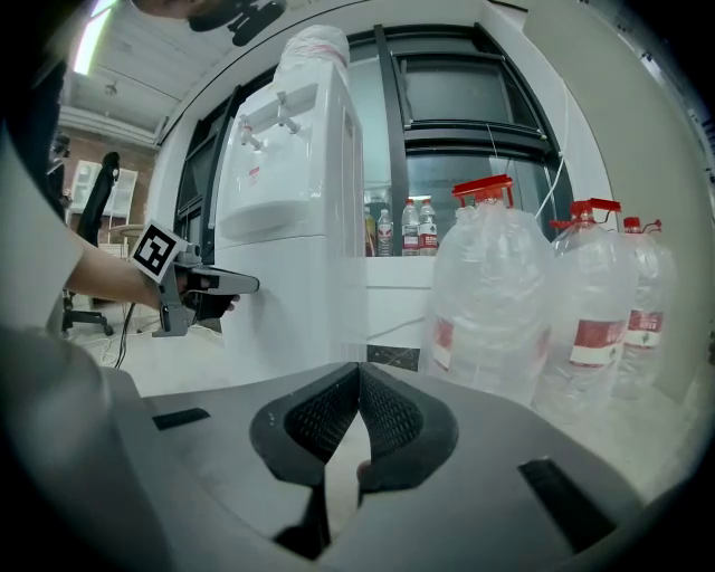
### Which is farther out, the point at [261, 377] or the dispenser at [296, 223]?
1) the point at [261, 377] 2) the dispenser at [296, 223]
1

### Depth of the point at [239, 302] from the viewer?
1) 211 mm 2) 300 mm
2

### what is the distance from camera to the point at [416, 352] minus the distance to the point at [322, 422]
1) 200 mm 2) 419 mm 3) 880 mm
2

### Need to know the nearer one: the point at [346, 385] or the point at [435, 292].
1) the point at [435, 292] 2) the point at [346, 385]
2

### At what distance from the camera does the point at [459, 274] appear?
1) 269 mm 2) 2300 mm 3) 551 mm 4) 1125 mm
1

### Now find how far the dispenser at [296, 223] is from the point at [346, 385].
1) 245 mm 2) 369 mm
1

